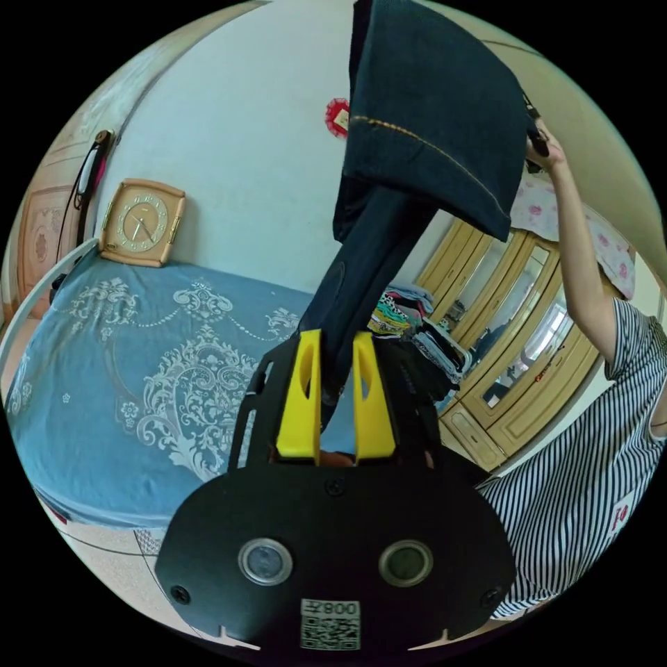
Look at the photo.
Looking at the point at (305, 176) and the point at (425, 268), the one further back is the point at (425, 268).
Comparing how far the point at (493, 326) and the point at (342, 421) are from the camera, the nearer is the point at (342, 421).
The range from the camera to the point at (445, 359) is 163 cm.
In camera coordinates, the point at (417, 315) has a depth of 207 cm.
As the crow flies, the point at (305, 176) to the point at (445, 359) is 189 cm.
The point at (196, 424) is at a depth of 47 cm.
